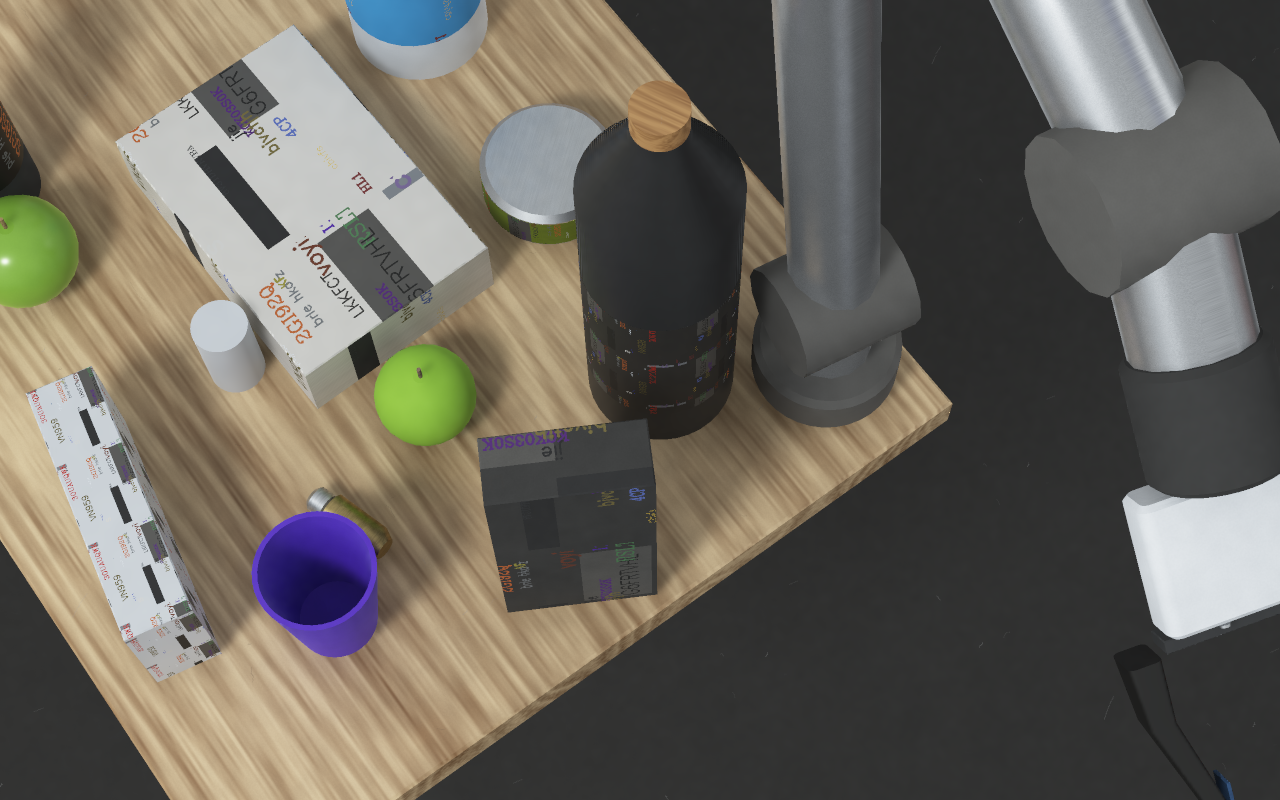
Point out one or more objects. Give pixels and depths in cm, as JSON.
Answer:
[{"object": "can", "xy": [536, 170], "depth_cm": 131.2}, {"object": "cylinder", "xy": [228, 346], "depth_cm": 124.1}]

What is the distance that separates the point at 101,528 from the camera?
1.172 metres

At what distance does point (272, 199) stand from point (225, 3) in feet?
0.612

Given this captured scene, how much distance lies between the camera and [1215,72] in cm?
80.9

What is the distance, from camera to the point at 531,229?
1311 mm

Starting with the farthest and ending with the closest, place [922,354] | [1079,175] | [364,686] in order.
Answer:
[922,354], [364,686], [1079,175]

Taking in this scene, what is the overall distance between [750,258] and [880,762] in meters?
0.830

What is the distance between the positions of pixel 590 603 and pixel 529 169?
272 mm

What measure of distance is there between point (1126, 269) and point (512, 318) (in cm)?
57.6

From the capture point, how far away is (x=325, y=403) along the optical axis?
129.0 cm

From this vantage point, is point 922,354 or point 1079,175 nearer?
point 1079,175

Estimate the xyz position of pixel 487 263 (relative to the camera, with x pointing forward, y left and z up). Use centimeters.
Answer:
(129.2, 9.2, 8.2)

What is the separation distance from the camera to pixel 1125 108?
0.793m

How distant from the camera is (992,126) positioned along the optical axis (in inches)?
89.95

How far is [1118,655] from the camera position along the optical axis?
88.1 cm

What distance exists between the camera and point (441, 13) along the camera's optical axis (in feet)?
4.325

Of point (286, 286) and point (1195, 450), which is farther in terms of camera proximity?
point (286, 286)

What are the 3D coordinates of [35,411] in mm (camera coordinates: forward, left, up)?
(1200, 338, -6)
